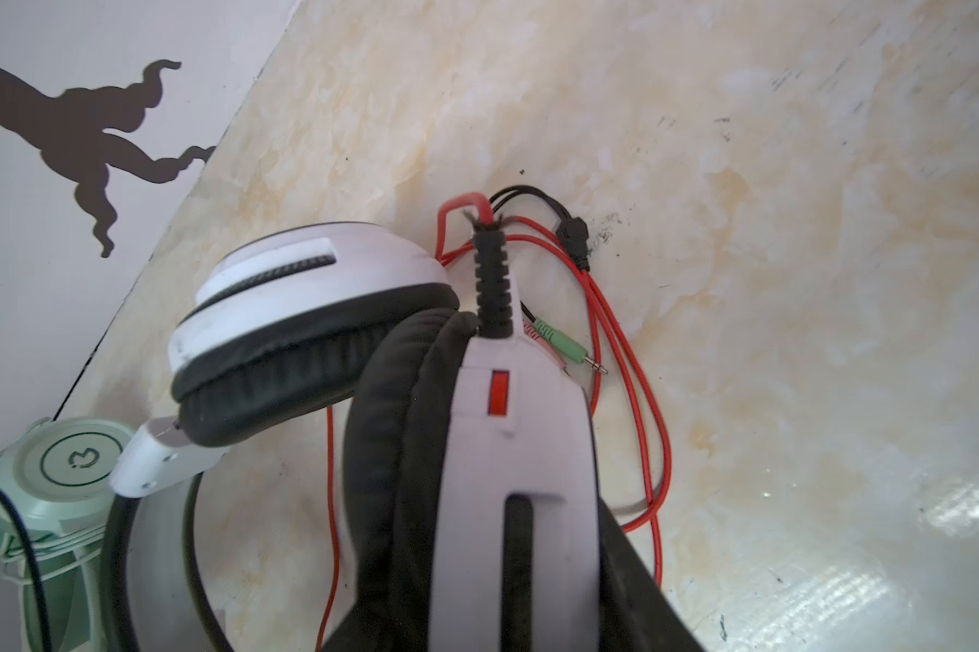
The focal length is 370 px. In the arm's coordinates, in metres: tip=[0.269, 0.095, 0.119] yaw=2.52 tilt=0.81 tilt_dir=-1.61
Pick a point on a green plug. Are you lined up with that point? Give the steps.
Green plug: pixel (562, 342)
Spot straight below the gripper: (610, 449)
Error right in the picture ≈ -0.020 m
Error up in the picture ≈ 0.052 m
Picture right, in the arm's axes = (cos(yaw), sin(yaw)) = (cos(2.52), sin(2.52)) = (-0.813, 0.582)
Picture up, in the arm's axes = (-sin(yaw), cos(yaw)) = (-0.582, -0.813)
Move = error right * picture right + error up * picture up = -0.020 * (-0.813, 0.582) + 0.052 * (-0.582, -0.813) = (-0.014, -0.054) m
New position = tip + move = (0.269, 0.095) + (-0.014, -0.054) = (0.255, 0.041) m
Distance to move = sqrt((-0.014)^2 + (-0.054)^2) = 0.056 m
Lined up (within 0.02 m)? 0.056 >= 0.02, so no
